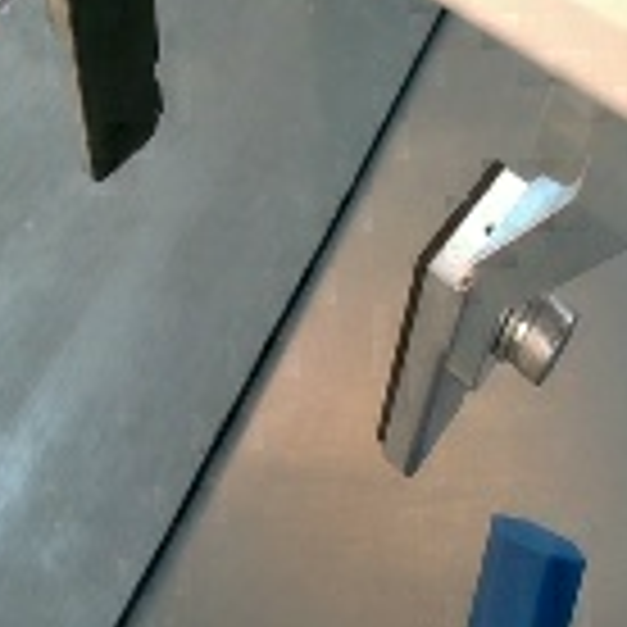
1. What is the distance between the camera and the spot at pixel (279, 38)?
A: 26.9 inches
B: 17.6 inches
B
2. Less than 30 inches from the camera: is that where the spot at pixel (347, 379) is?
A: No
B: Yes
B
3. Compute the depth of the spot at pixel (74, 556) in camera coordinates.
A: 23.1 inches
B: 11.8 inches
B
